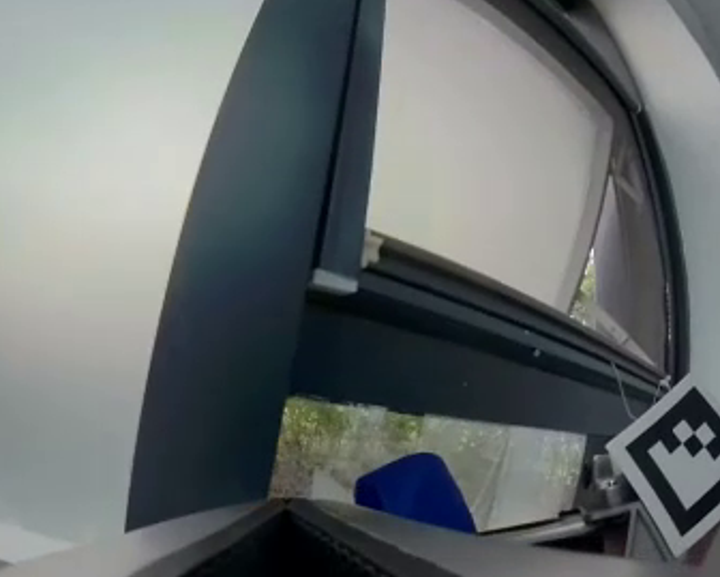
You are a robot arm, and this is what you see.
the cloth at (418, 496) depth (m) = 0.182
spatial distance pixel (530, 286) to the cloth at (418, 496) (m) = 0.699
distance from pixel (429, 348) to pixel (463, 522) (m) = 0.136
